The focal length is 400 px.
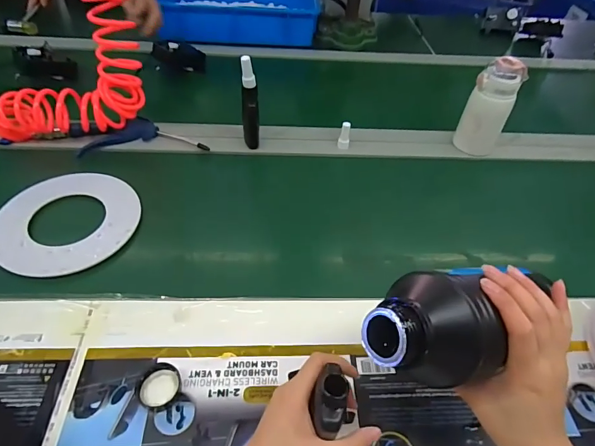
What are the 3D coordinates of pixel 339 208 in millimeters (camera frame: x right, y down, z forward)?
(79, -28, 757)

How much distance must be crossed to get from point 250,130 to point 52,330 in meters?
0.407

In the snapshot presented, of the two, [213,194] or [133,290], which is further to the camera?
[213,194]

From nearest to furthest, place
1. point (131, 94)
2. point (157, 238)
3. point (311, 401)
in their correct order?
point (311, 401)
point (157, 238)
point (131, 94)

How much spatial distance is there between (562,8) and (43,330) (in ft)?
6.684

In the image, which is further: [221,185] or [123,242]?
[221,185]

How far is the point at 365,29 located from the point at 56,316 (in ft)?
3.050

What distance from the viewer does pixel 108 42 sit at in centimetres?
61.7

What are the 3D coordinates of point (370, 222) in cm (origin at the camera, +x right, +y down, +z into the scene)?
(14.0, -0.2, 76.2)

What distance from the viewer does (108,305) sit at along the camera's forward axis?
487 mm

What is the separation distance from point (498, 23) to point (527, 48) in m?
0.112

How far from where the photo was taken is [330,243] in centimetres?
76.3

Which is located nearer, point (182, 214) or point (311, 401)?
point (311, 401)

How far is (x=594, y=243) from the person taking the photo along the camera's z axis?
2.703 ft

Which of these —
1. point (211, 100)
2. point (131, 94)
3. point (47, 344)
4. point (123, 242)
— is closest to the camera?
point (47, 344)

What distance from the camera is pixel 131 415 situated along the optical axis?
411 millimetres

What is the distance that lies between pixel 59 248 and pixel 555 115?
1087 millimetres

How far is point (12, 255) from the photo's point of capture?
0.521 metres

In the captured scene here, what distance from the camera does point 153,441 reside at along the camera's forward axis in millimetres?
398

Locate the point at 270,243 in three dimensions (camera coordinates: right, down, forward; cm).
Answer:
(-4.9, 3.8, 73.6)

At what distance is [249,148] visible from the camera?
70.4 centimetres

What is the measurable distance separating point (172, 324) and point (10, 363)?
0.566 feet

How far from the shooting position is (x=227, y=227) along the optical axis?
27.28 inches
